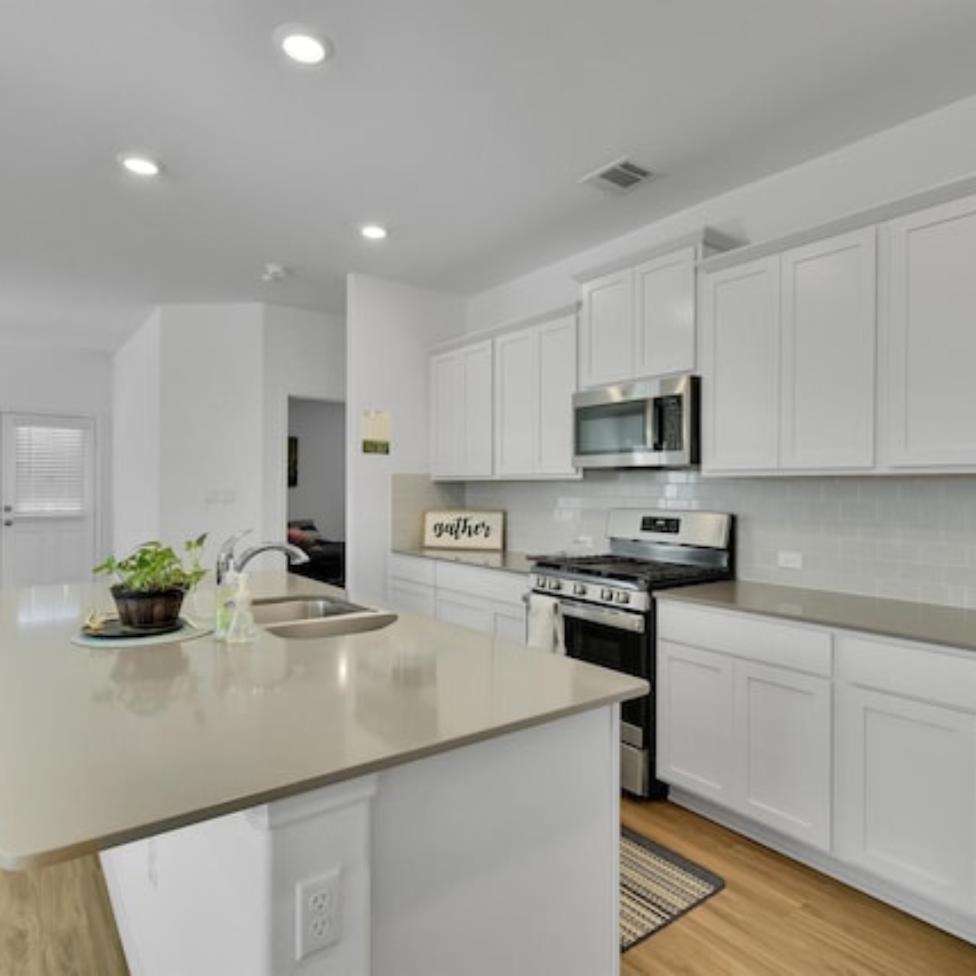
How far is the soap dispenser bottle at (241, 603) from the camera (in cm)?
181.2
